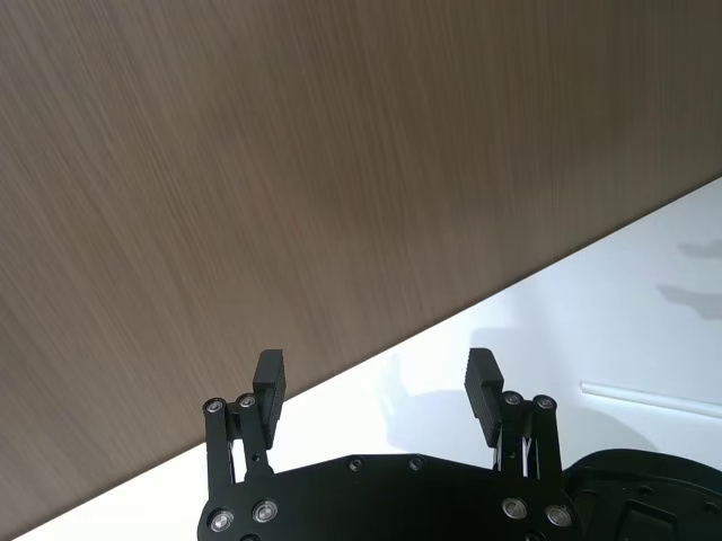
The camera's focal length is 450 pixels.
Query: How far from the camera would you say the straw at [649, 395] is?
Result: The straw at [649, 395] sits about 31.4 cm away.
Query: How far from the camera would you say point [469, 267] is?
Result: Point [469, 267] sits about 46.7 cm away.
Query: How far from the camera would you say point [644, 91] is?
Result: Point [644, 91] sits about 49.3 cm away.
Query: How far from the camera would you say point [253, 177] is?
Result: Point [253, 177] sits about 34.5 cm away.
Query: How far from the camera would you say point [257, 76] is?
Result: Point [257, 76] sits about 32.5 cm away.
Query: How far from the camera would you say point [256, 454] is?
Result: Point [256, 454] sits about 14.2 cm away.
